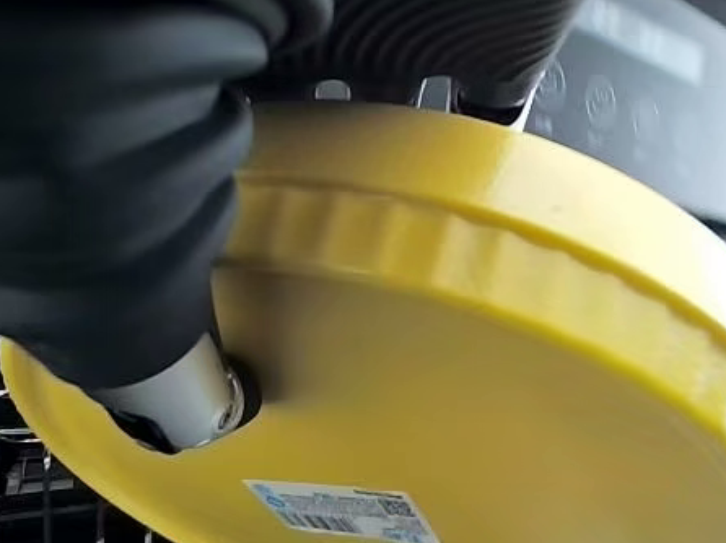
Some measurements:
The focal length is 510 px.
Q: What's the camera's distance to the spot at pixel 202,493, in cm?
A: About 17.5 cm
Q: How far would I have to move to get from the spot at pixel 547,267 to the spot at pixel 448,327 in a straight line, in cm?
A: About 2.4 cm
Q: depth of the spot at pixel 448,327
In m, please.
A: About 0.094 m
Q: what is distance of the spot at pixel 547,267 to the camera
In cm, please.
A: About 7.6 cm
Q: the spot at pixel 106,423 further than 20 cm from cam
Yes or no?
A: No
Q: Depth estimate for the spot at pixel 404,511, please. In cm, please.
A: About 15.9 cm
